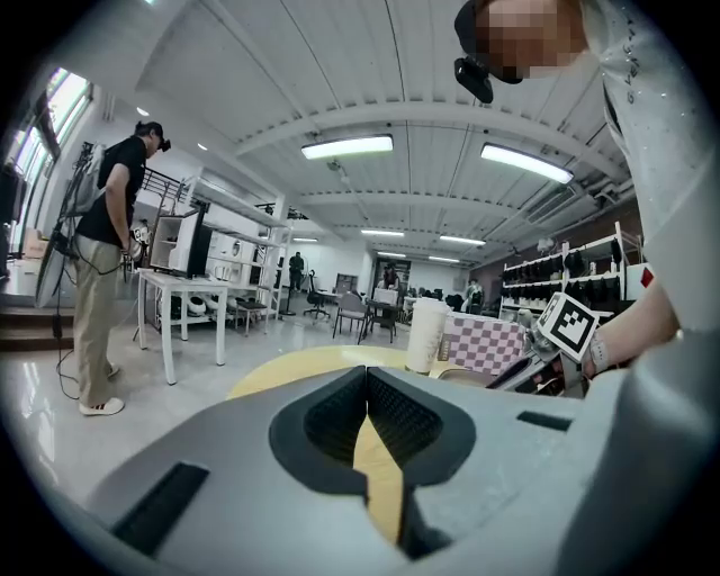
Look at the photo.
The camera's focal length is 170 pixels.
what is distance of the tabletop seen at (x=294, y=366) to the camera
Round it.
0.3 m
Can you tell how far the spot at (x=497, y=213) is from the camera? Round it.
2.6 m
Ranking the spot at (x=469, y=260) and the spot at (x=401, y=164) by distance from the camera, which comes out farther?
The spot at (x=469, y=260)
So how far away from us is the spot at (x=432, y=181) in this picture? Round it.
2.5 m
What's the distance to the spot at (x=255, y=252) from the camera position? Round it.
4.8 m
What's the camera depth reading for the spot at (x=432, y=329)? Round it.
0.4 m
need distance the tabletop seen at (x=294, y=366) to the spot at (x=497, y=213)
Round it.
3.9 m
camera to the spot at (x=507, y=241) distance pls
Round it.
3.7 m
